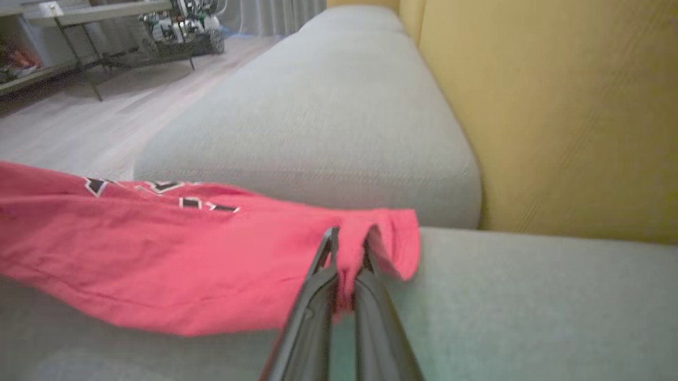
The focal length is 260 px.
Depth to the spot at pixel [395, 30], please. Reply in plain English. In this image, the depth of the spot at pixel [395, 30] is roughly 112.0 cm.
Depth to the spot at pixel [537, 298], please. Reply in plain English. In this image, the depth of the spot at pixel [537, 298] is roughly 17.7 cm.
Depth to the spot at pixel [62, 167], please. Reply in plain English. In this image, the depth of the spot at pixel [62, 167] is roughly 100.8 cm.
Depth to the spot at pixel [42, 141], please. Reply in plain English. In this image, the depth of the spot at pixel [42, 141] is roughly 120.2 cm.
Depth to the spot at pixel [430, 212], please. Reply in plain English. In this image, the depth of the spot at pixel [430, 212] is roughly 33.9 cm.
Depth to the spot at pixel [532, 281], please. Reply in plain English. In this image, the depth of the spot at pixel [532, 281] is roughly 18.8 cm.
